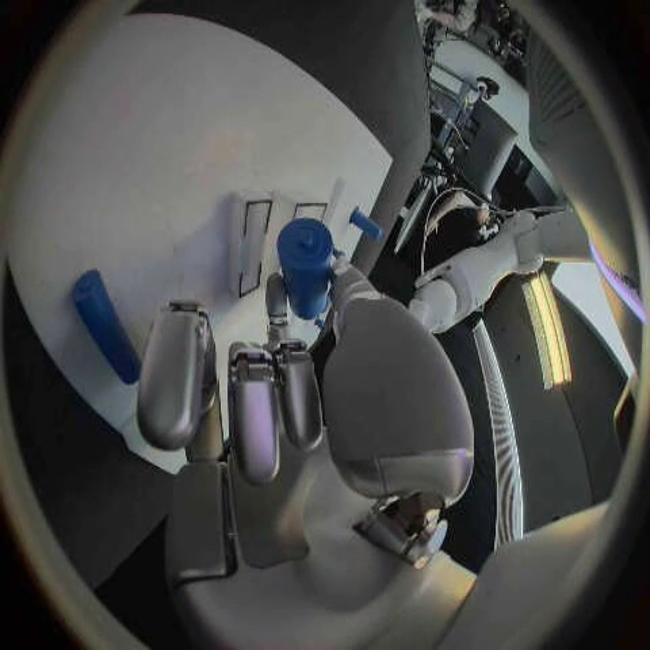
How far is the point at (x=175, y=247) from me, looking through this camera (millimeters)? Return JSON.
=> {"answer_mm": 69}
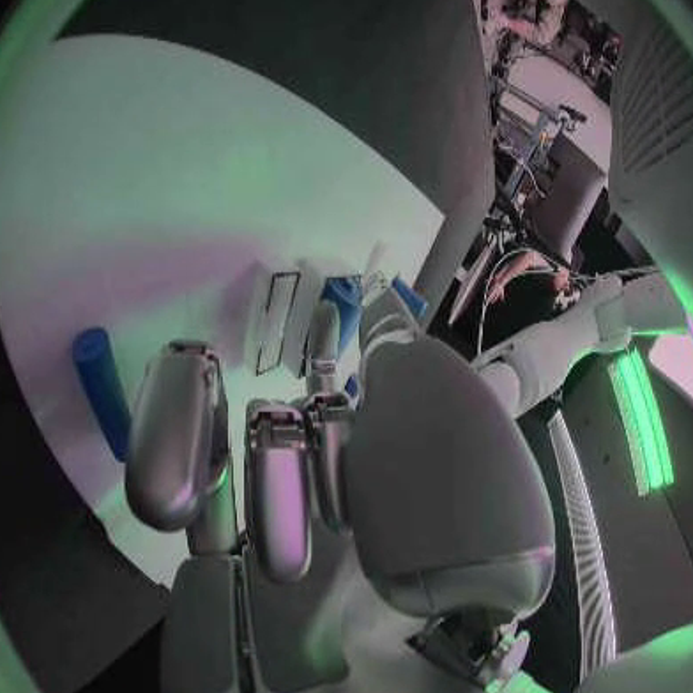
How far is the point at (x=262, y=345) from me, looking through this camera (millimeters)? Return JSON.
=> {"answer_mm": 130}
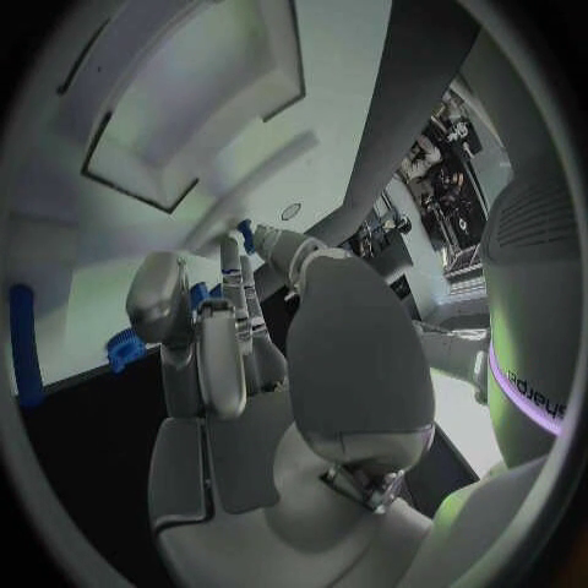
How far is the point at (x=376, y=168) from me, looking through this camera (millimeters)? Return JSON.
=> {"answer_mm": 189}
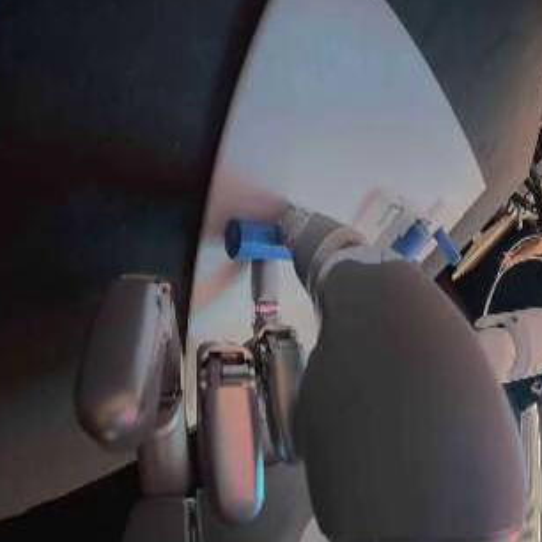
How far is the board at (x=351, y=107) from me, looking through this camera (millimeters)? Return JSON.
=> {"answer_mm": 93}
